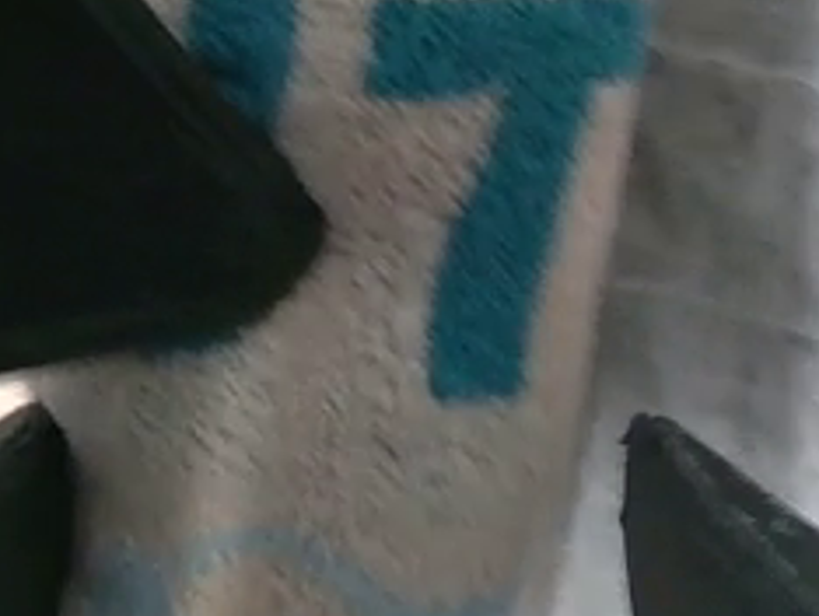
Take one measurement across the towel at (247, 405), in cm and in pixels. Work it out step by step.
Actual span ≈ 5.2 cm
Edges: (41, 395), (583, 422)
Span in pixels = √((583 − 41)² + (422 − 395)²) = 543 px
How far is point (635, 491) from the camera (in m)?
0.147
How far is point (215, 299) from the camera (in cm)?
11.5
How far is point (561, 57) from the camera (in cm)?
11.7
